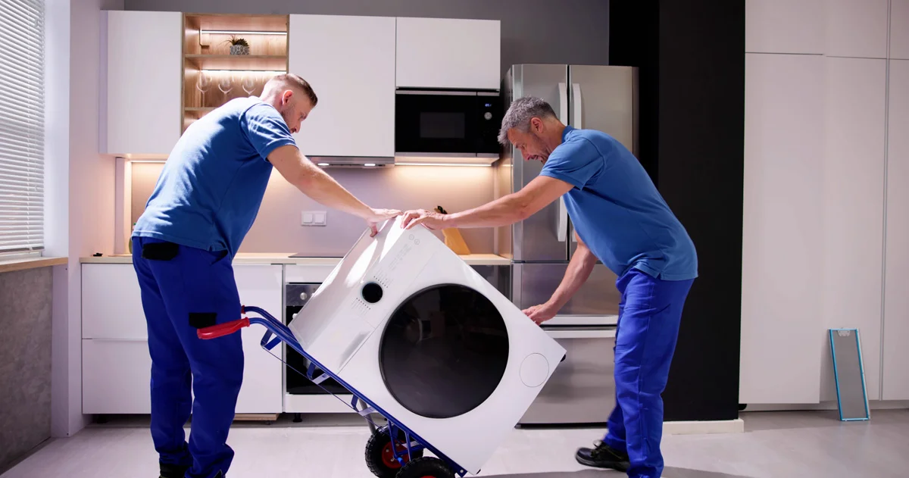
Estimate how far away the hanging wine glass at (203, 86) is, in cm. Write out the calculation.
Endpoints: (203, 71), (203, 107)
Physical size ~ 19.8 cm
Size in the image = 107 - 71 = 36 px
Focal length ~ 560 px
Distance from the camera = focal length * physical size / size in the image = 560 * 19.8 / 36 = 308.0 cm
